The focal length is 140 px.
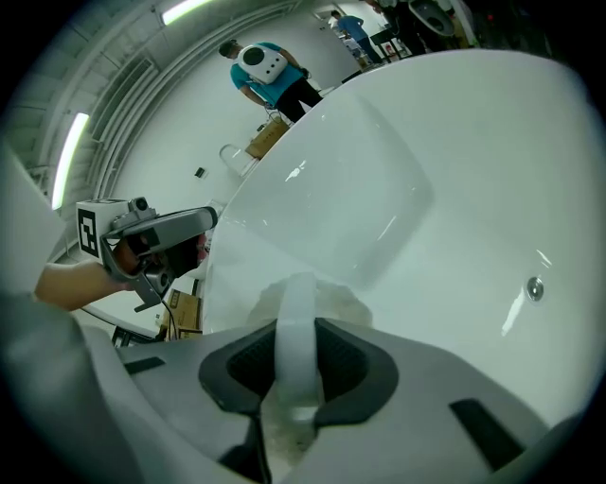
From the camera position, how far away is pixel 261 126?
1928 millimetres

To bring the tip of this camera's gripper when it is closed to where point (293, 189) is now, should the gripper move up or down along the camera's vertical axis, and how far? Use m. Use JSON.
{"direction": "up", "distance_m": 0.235}

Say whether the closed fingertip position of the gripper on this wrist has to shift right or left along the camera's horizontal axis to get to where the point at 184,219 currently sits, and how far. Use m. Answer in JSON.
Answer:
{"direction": "left", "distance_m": 0.114}

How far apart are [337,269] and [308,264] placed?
0.100 meters

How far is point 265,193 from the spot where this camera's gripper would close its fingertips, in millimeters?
390

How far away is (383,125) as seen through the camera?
1.182 feet

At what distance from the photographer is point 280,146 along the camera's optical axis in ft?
1.206

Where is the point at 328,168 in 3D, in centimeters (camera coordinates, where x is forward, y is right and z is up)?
(41.2, 7.6, 25.1)

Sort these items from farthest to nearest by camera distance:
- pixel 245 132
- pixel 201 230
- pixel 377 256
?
1. pixel 245 132
2. pixel 377 256
3. pixel 201 230

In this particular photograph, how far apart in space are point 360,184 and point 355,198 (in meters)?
0.051

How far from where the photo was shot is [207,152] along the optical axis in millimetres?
1893

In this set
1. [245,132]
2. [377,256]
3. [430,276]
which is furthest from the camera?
[245,132]

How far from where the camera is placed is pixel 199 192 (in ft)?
6.997

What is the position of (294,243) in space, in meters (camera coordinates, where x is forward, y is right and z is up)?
(0.457, -0.028, 0.017)

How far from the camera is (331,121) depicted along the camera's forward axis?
36.2 centimetres

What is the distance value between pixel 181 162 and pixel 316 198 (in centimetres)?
281.8

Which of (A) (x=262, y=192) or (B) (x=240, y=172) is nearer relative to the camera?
(A) (x=262, y=192)

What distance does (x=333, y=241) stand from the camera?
460mm

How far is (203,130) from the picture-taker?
1.678m

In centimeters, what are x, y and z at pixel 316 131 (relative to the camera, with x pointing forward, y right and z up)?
(36.9, 4.0, 36.0)

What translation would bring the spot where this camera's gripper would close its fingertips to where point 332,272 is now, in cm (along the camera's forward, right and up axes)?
(36.2, 10.4, -2.8)

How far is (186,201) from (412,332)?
3201 millimetres

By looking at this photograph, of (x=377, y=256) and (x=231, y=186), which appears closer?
(x=377, y=256)

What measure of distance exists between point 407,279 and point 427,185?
13.65 inches

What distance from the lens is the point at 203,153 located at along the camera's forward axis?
6.121 ft

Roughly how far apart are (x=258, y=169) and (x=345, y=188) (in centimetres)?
27.5

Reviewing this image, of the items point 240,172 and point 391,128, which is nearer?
point 391,128
